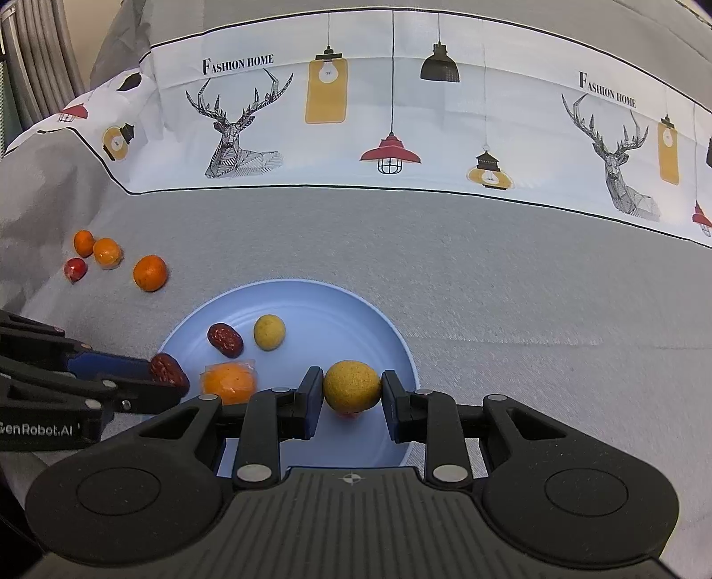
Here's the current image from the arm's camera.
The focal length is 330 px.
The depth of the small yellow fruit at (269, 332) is 25 cm.
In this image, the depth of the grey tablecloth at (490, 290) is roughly 29 cm.
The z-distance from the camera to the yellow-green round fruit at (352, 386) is 14 cm.
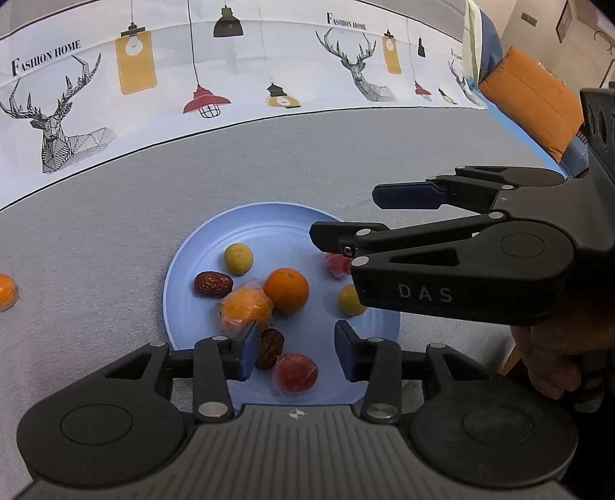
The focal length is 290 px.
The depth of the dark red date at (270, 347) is 21 cm.
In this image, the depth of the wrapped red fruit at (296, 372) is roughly 19 cm.
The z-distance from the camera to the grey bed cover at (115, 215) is 26 cm.
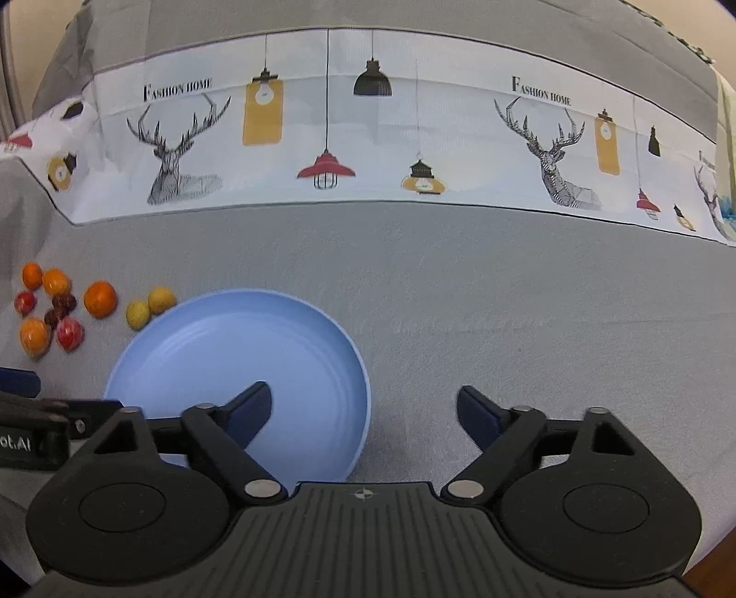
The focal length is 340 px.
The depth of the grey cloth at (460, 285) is 33 cm.
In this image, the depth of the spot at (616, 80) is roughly 44 cm.
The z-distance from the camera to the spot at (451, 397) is 25 cm.
